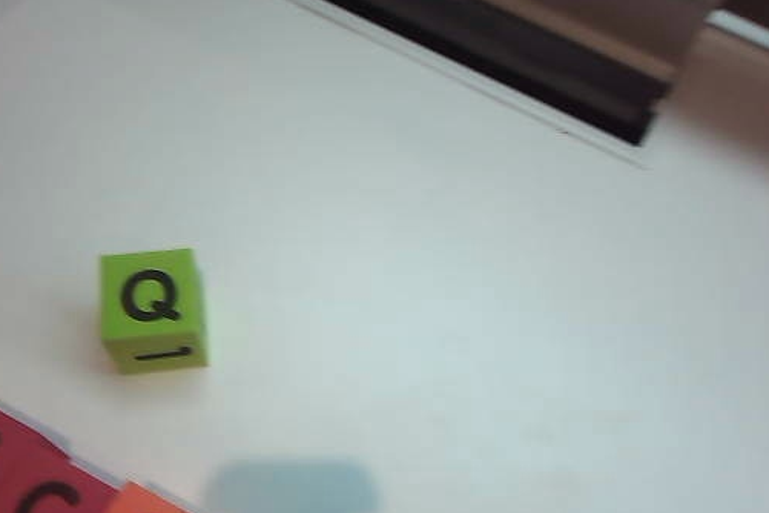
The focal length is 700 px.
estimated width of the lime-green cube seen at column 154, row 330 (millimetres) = 53
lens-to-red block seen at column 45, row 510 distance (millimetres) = 330
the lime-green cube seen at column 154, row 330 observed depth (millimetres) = 368
